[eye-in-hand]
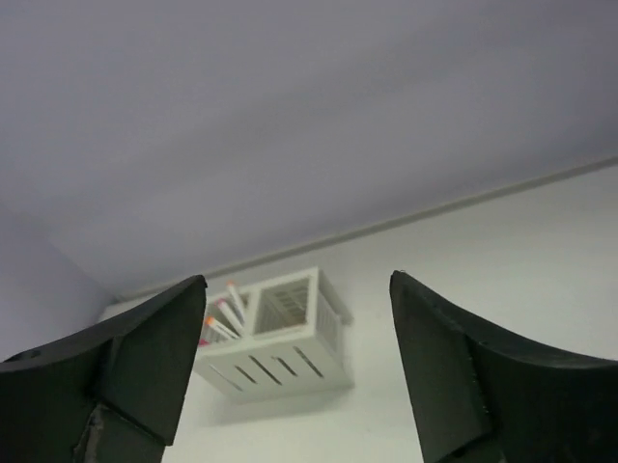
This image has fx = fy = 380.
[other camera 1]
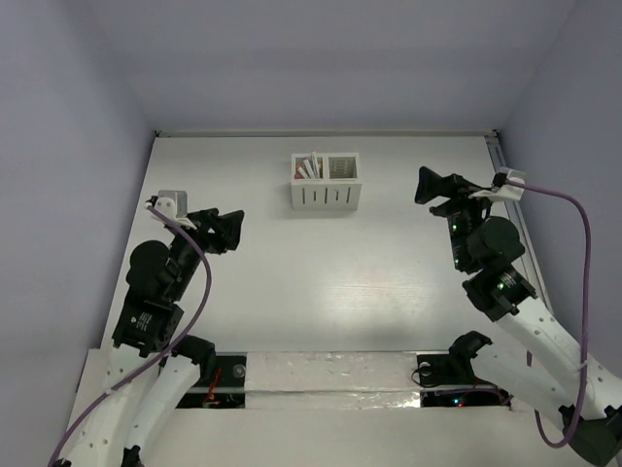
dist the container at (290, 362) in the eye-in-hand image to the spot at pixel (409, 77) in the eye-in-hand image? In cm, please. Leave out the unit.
43.4
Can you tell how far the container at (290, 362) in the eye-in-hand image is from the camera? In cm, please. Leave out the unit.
47.0
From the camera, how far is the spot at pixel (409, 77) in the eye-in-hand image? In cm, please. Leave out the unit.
55.9
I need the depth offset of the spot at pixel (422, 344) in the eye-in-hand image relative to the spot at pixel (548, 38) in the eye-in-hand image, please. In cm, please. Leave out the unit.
-39.1
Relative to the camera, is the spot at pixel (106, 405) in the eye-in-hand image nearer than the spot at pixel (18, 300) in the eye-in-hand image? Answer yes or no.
Yes
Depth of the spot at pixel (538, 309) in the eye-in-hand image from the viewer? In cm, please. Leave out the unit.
46.2
